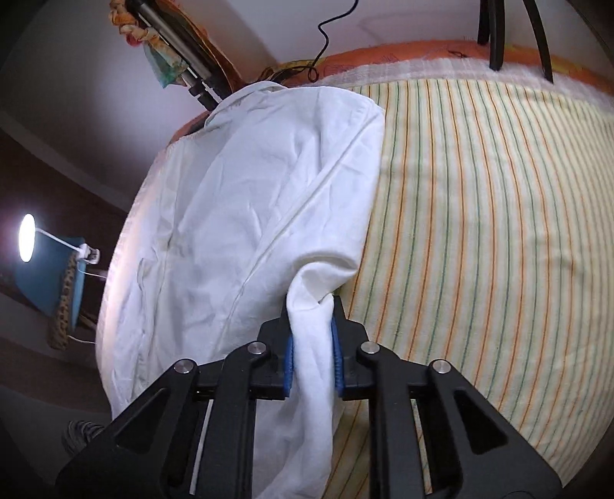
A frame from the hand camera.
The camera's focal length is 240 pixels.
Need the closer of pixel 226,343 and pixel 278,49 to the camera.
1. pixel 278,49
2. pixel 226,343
2
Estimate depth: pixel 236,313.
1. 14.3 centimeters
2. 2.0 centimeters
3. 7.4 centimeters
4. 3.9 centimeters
1
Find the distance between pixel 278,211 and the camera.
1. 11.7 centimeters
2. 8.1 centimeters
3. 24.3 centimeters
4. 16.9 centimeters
4
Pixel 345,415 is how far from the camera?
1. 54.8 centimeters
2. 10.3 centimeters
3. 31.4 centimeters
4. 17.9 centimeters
2
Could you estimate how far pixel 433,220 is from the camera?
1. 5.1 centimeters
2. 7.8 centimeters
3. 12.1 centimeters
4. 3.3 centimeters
3
